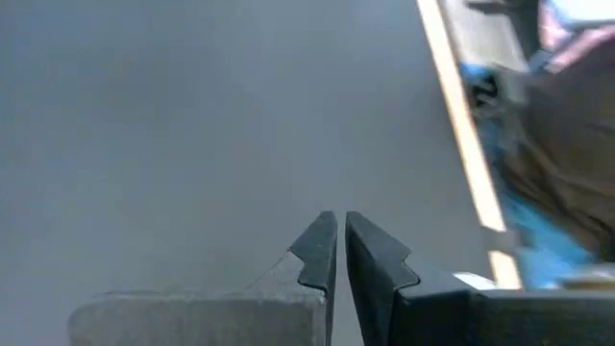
[INFO] camera range to the point at [357, 218]: 96mm
[INFO] measured depth of the point at [184, 190]: 229mm
[INFO] Euclidean distance the point at [488, 135] to the point at [54, 15]: 432mm
[INFO] farther of the point at [361, 25] and the point at [118, 70]: The point at [361, 25]
[INFO] the point at [488, 135] distance from lens: 363mm
[INFO] distance from the point at [361, 25] to the point at [184, 190]: 269mm
